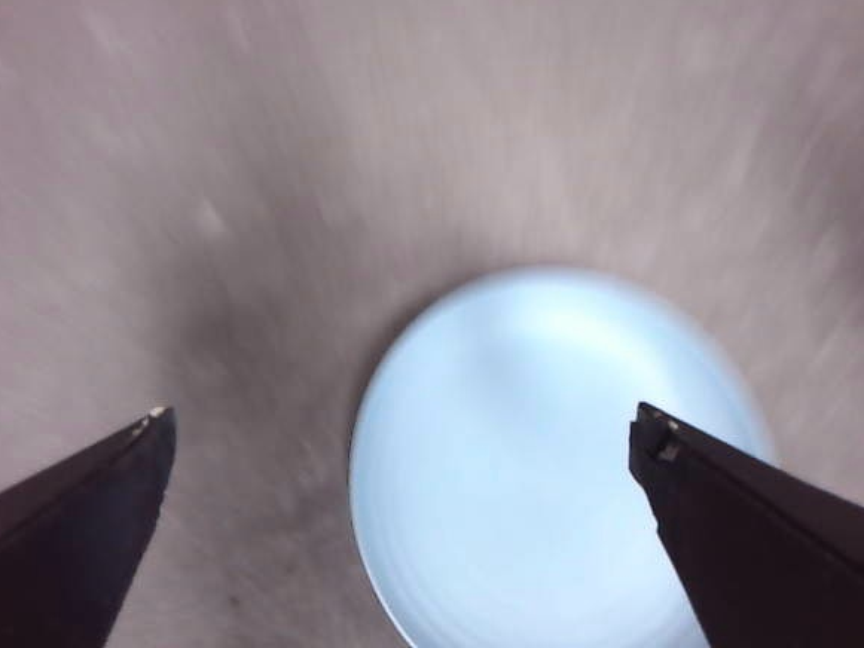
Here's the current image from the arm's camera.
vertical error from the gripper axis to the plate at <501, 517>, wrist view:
Down 14.1cm
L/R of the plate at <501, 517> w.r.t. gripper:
Right
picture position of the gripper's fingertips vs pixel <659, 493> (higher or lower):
Higher
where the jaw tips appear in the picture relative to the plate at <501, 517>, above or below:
Above
